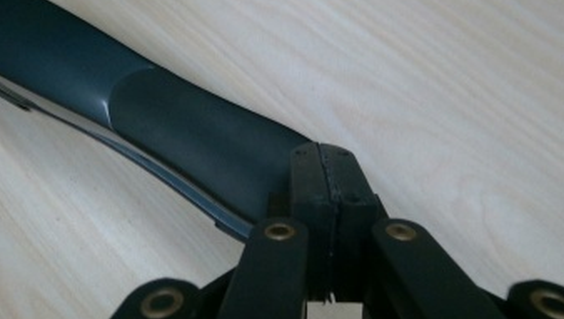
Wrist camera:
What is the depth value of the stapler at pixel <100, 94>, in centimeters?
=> It's 16.3 cm away.
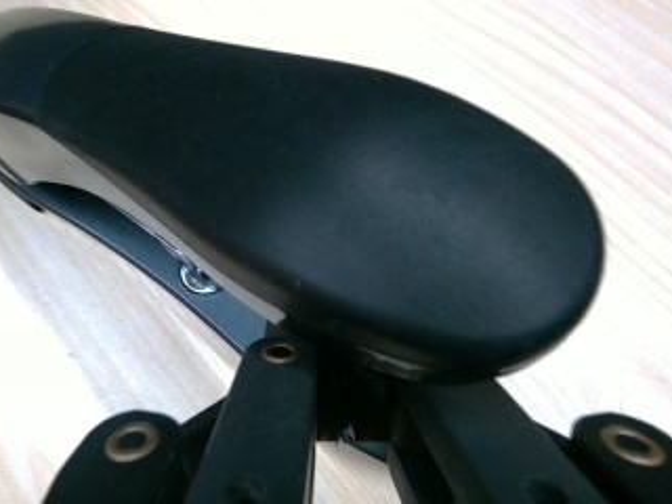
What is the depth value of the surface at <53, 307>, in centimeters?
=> It's 18.1 cm away.
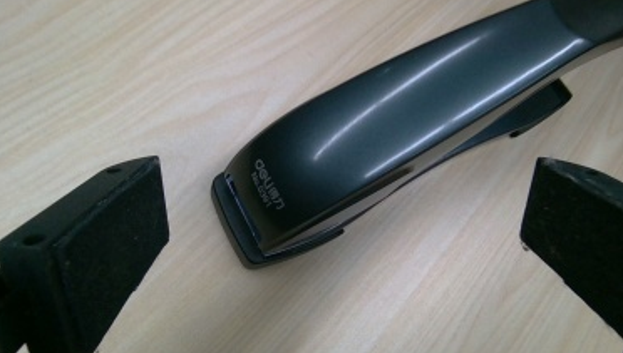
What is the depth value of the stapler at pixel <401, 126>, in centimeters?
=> It's 12.5 cm away.
